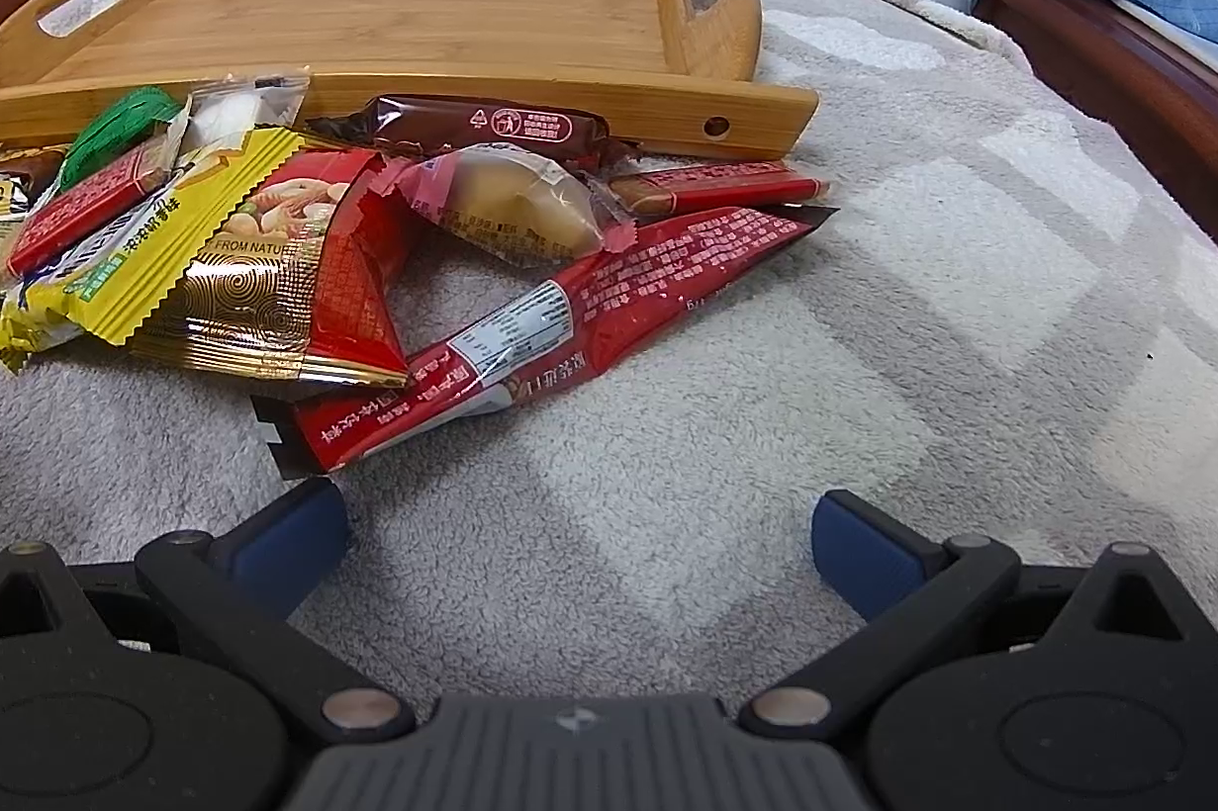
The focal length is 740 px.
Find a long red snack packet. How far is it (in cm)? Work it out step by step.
Pixel: (563, 333)
Opposite edges: (533, 289), (575, 384)
Apparent span = sqrt((575 - 533)**2 + (384 - 289)**2) = 104 px
Actual span ~ 2.4 cm
Depth = focal length * actual span / apparent span = 740 * 2.4 / 104 = 17.1 cm
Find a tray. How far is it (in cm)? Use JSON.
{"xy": [508, 12], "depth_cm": 32.2}
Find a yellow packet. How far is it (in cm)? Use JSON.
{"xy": [112, 280], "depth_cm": 13.5}
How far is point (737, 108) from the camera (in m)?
0.222
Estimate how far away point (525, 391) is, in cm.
16.4
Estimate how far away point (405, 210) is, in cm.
17.7
